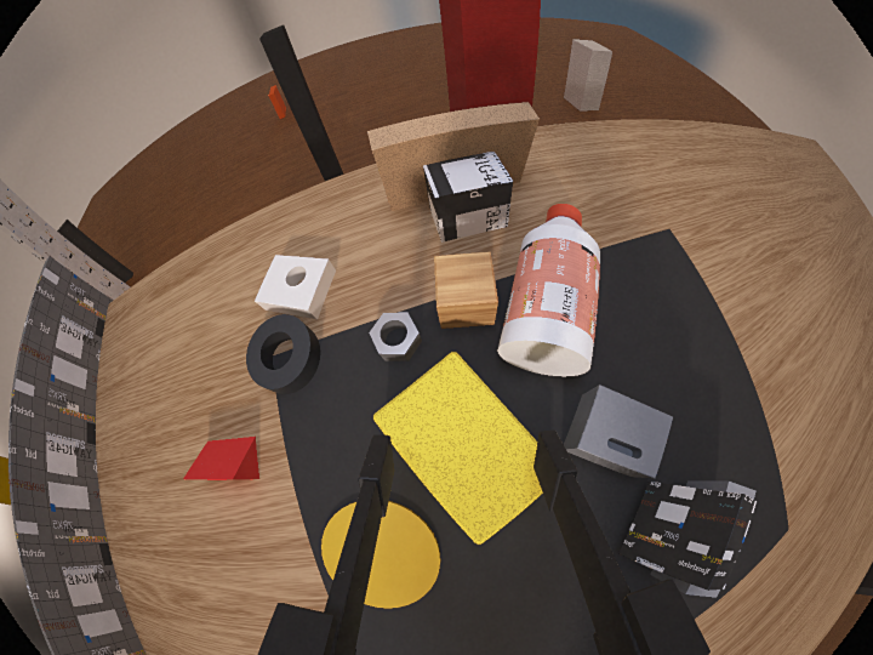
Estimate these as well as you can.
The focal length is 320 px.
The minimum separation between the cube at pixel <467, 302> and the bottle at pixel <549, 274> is 0.007 m.
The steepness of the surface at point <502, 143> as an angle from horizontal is 78 deg.
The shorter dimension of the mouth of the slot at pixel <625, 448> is 0.007 m.
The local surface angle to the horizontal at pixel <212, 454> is 44 deg.
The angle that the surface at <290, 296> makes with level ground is 0 deg.
